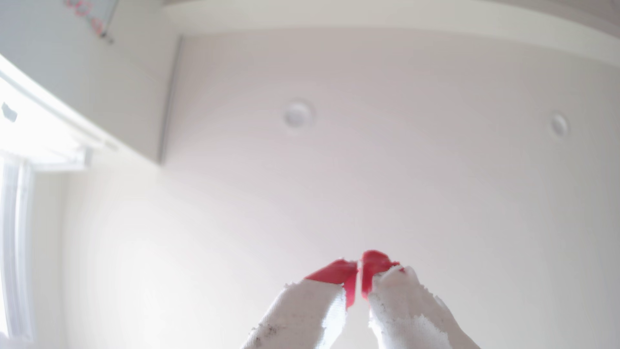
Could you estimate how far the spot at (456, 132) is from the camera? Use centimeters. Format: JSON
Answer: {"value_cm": 106}
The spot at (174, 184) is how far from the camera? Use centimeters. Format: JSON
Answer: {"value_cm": 109}
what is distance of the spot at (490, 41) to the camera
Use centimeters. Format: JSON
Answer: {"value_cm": 111}
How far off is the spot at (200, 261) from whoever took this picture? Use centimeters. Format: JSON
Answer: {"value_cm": 104}
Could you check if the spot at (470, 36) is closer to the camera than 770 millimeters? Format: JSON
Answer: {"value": false}
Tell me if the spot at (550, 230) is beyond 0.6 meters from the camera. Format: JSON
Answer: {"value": true}
